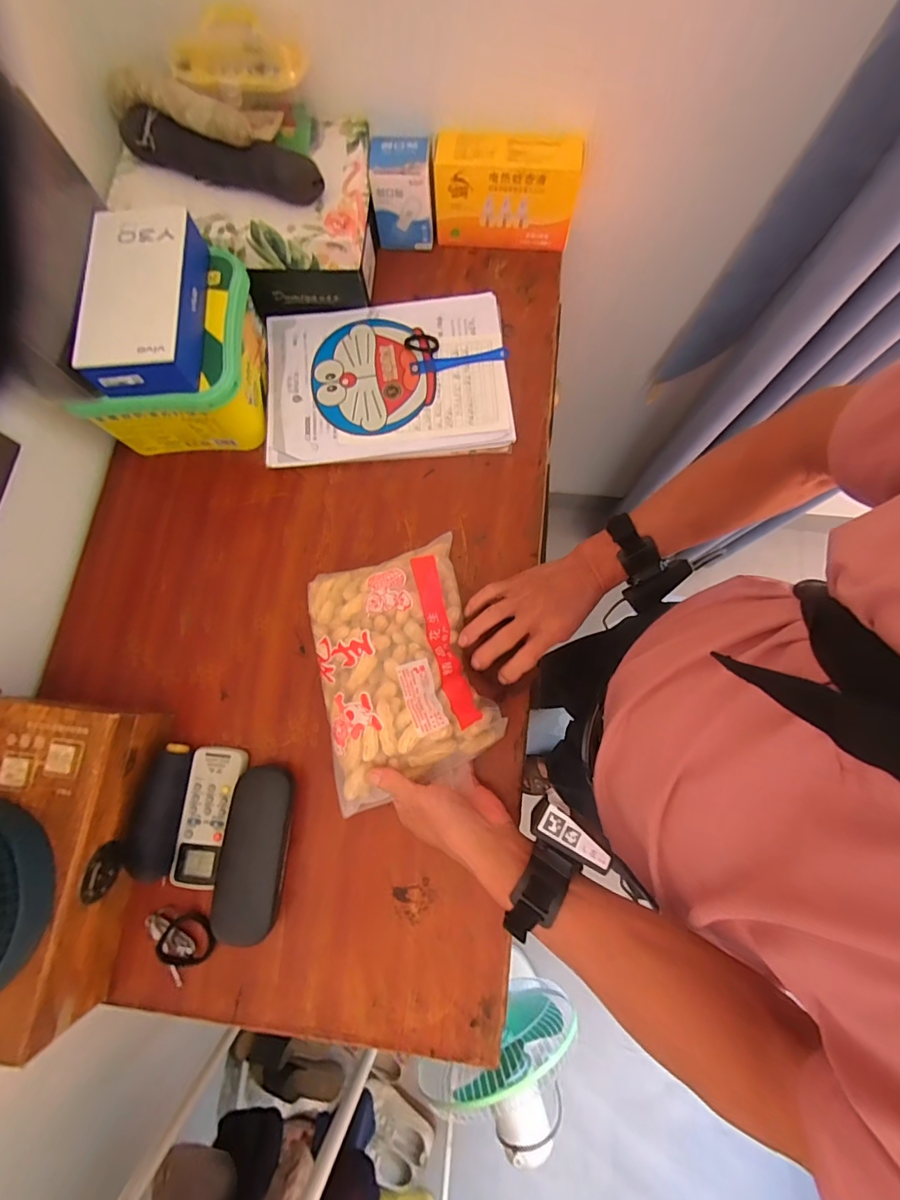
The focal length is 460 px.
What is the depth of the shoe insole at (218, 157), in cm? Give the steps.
Edges: (118, 124), (325, 187)
Actual size ~ 24.2 cm
Apparent size = sqrt((325 - 118)**2 + (187 - 124)**2) = 216 px
Distance from the camera = focal length * actual size / apparent size = 460 * 24.2 / 216 = 51.5 cm
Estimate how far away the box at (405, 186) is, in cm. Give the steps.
Edges: (398, 136), (403, 250)
Actual size ~ 14.8 cm
Apparent size = sqrt((403 - 398)**2 + (250 - 136)**2) = 114 px
Distance from the camera = focal length * actual size / apparent size = 460 * 14.8 / 114 = 59.7 cm
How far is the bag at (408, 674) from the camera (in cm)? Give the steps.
Edges: (363, 567), (428, 781)
Actual size ~ 22.7 cm
Apparent size = sqrt((428 - 363)**2 + (781 - 567)**2) = 224 px
Distance from the camera = focal length * actual size / apparent size = 460 * 22.7 / 224 = 46.6 cm
